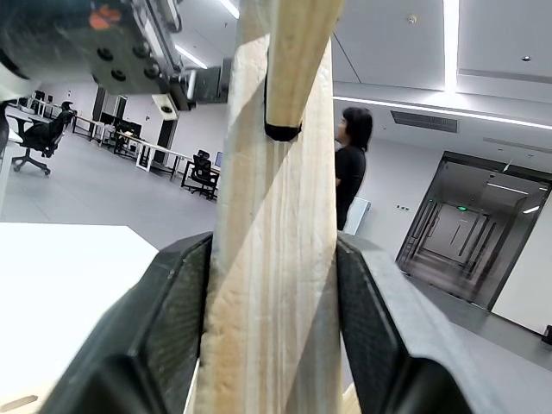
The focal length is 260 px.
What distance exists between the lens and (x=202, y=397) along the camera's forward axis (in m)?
0.073

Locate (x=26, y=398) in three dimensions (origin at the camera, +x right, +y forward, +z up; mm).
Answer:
(-256, 262, -182)

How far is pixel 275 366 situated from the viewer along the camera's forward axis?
0.077 m

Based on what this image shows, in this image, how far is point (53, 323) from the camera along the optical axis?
0.377 metres

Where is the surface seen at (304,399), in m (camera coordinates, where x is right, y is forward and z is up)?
(0.009, 0.076, -0.051)

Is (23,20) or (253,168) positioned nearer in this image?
(253,168)

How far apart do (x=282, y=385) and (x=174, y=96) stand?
0.156 m

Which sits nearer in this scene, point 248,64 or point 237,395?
point 237,395

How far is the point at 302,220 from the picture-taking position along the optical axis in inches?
3.49

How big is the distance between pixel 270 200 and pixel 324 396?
0.062m

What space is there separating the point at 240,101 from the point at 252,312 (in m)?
0.077

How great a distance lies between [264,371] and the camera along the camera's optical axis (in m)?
0.076

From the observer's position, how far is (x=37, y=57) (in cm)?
13.4

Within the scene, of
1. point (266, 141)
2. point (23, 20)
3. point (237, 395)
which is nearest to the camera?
point (237, 395)

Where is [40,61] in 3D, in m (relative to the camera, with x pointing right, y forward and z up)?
(-0.124, 0.136, 0.085)

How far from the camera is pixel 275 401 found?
0.075 m

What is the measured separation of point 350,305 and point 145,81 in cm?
14.8

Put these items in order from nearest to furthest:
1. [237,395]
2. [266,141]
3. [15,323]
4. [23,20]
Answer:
[237,395] < [266,141] < [23,20] < [15,323]

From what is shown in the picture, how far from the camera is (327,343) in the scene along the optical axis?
7.9cm

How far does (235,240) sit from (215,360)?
0.118 ft

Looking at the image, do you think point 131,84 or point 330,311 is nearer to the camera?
point 330,311

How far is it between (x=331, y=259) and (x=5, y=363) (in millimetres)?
421

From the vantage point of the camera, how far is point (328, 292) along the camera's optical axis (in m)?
0.083
